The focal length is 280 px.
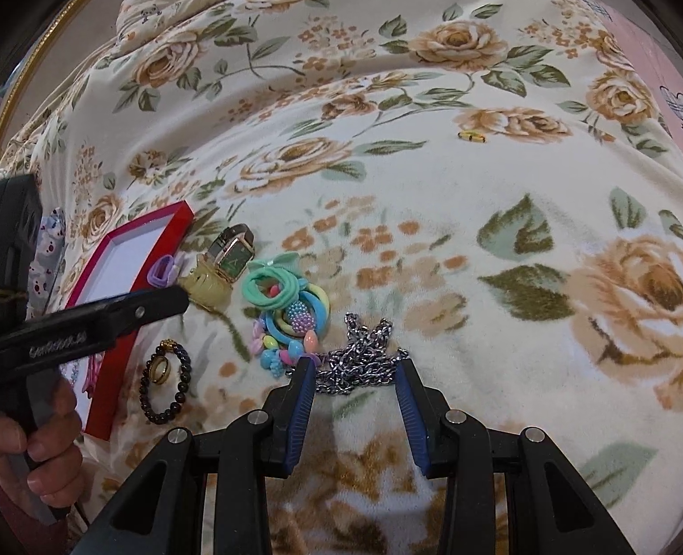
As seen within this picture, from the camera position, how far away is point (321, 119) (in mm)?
362

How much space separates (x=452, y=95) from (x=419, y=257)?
1.088 ft

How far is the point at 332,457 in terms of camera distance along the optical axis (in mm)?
99

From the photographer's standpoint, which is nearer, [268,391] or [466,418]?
[466,418]

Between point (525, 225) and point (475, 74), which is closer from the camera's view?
point (525, 225)

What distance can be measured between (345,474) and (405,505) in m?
0.03

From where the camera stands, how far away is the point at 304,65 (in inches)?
15.46

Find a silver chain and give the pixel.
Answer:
(359, 359)

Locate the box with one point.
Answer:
(109, 390)

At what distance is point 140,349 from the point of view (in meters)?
0.19

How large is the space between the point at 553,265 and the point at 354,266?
12.5 centimetres

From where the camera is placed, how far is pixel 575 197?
15.0 centimetres

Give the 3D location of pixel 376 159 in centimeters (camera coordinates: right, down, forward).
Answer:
(3.3, -11.4, 24.7)

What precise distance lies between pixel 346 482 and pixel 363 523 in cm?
2.0

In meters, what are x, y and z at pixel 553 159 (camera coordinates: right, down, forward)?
(0.200, -0.117, 0.186)

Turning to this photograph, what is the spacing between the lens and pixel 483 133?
0.773 ft

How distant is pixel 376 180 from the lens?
8.88 inches

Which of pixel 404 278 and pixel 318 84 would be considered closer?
pixel 404 278

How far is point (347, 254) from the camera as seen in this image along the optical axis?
0.18 metres
